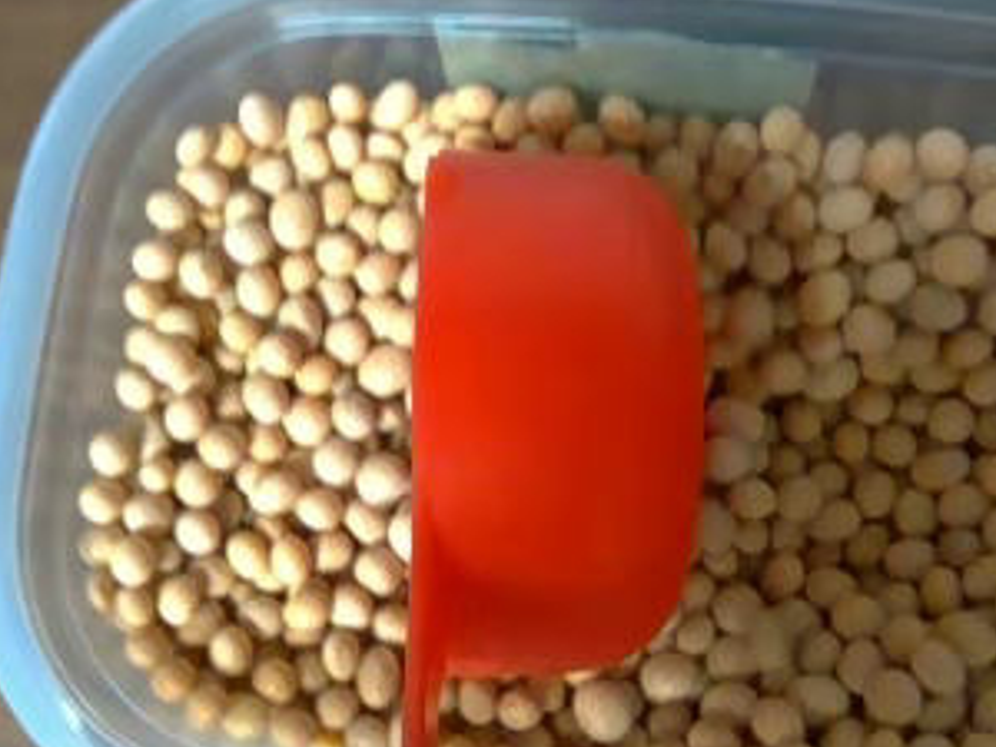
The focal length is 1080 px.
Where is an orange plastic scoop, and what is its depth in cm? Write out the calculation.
Location: (556, 356)
Opposite edges: (412, 503), (694, 511)
Size in pixels = sqrt((694 - 412)**2 + (511 - 503)**2) = 282 px
Real size ~ 2.8 cm
Distance from the camera = focal length * real size / size in pixels = 1080 * 2.8 / 282 = 10.7 cm
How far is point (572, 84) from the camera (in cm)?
14.1
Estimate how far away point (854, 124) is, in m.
0.136
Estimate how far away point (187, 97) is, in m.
0.144
